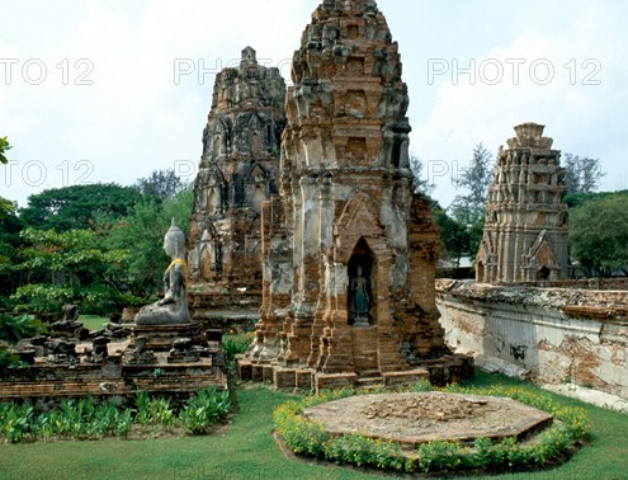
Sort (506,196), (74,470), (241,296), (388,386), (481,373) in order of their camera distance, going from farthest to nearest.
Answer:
(506,196), (241,296), (481,373), (388,386), (74,470)

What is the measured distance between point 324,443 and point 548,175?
29.9 m

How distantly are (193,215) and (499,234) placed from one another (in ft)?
55.9

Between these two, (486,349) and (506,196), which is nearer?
(486,349)

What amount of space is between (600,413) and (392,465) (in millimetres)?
5767

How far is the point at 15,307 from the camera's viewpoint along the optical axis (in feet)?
109

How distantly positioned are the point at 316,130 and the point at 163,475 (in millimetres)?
9402

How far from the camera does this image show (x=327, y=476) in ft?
29.8

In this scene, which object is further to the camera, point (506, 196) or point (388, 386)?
point (506, 196)

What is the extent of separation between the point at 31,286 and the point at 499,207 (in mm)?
25318

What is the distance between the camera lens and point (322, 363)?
49.8ft

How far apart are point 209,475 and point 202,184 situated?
28888mm

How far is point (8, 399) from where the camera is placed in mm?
12621

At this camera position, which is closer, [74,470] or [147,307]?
[74,470]

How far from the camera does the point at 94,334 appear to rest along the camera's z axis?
69.5ft

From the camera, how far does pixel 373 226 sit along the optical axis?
603 inches

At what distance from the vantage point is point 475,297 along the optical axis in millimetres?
19949

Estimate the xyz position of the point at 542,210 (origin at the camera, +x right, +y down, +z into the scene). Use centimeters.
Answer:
(1226, -160, 3635)

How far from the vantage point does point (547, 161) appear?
3647 cm

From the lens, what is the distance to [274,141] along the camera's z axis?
118 ft

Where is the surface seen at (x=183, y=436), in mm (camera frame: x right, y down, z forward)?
(-2316, 3474, 11810)

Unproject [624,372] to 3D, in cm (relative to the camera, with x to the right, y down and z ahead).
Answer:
(610, 261, 1331)

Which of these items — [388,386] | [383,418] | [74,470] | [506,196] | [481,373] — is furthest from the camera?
[506,196]
